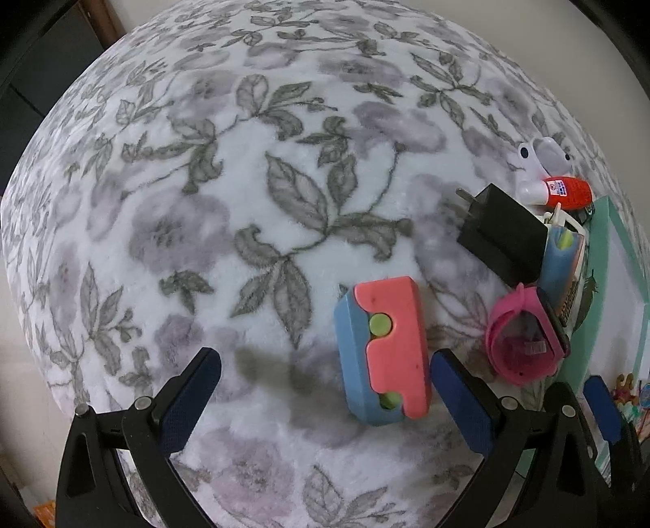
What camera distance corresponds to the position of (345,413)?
0.394 feet

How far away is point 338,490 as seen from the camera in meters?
0.112

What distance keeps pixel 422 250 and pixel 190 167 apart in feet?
0.512

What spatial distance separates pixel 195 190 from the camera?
13.4cm

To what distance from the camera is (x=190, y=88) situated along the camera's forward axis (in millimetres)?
147

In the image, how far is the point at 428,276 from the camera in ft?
0.432

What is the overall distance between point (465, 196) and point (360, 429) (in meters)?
0.149

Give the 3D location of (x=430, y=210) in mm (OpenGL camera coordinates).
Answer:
(64, 41, -137)

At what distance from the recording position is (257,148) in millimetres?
139

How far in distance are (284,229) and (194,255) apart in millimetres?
54

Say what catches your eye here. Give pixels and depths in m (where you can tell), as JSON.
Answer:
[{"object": "flowered blanket", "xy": [251, 195], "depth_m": 0.135}, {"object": "pink watch", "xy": [526, 335], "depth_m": 0.125}, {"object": "red-and-white bottle", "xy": [559, 191]}, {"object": "pink-and-blue block", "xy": [384, 351], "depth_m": 0.105}, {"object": "black charger", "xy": [502, 236], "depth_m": 0.110}]

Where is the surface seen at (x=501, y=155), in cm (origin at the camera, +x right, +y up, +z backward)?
(14.6, 10.1, -14.7)

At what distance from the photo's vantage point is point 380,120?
0.146 meters

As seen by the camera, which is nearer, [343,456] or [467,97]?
[343,456]

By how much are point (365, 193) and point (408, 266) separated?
0.048m

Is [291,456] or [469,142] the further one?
[469,142]

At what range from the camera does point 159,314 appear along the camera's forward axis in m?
0.123

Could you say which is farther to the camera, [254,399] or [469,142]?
[469,142]
